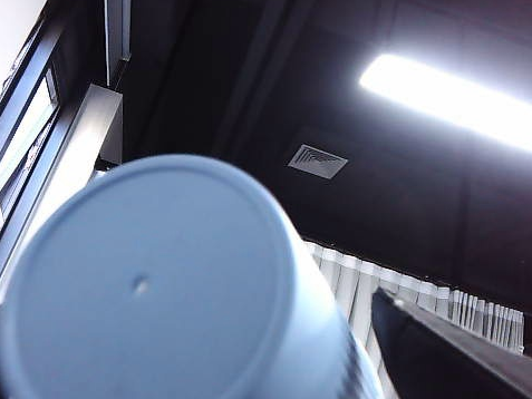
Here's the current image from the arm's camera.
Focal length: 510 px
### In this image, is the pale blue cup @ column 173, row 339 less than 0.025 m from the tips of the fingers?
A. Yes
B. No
B

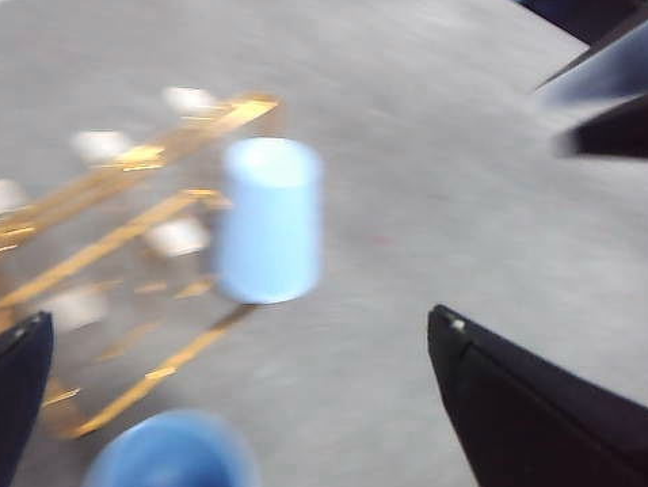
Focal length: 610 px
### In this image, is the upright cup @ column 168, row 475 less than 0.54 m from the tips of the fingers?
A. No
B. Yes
B

